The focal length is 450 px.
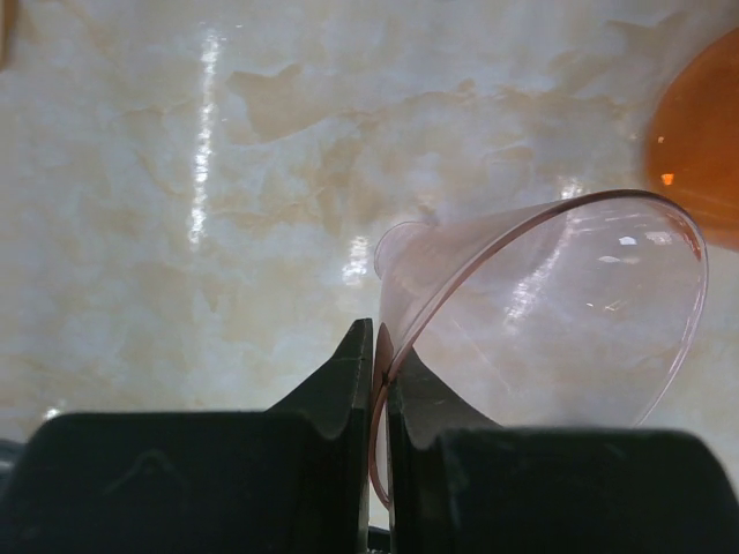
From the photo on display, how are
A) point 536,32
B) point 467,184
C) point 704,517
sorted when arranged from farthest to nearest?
point 467,184 > point 536,32 > point 704,517

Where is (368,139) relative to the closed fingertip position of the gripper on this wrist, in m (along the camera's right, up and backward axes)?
(-0.004, 0.079, -0.045)

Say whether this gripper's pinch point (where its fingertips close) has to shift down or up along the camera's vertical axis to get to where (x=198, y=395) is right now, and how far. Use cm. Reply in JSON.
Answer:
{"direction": "down", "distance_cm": 4.9}

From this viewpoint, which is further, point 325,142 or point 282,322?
point 282,322

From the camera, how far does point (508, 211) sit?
202 mm

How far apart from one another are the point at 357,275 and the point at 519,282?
7.9cm

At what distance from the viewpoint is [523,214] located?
0.199 metres

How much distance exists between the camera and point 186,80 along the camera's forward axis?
18.9 cm

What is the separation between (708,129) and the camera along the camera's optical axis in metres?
0.174

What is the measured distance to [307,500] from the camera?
39 millimetres

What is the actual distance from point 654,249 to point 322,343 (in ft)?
0.550

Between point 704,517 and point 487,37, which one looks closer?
point 704,517

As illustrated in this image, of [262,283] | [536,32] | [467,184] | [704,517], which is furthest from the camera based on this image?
[262,283]

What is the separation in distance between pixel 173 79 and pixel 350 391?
167mm

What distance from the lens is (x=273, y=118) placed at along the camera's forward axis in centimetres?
19.3

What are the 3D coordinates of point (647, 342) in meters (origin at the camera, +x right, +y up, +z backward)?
(0.138, -0.033, -0.227)

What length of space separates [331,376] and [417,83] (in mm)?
136

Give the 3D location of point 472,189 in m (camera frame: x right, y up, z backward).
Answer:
(0.043, 0.039, -0.201)

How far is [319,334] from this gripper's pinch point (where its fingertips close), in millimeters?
93

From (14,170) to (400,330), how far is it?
0.679 ft

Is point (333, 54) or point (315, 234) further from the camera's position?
point (315, 234)

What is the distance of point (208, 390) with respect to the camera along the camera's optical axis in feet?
0.845

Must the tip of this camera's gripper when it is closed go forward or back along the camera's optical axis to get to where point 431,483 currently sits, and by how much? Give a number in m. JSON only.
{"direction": "back", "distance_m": 0.110}

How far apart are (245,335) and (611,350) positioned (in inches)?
7.54

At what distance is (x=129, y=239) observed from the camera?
0.221 metres

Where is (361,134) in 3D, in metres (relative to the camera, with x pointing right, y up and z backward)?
(-0.006, 0.062, -0.194)

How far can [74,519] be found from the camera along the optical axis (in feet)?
0.097
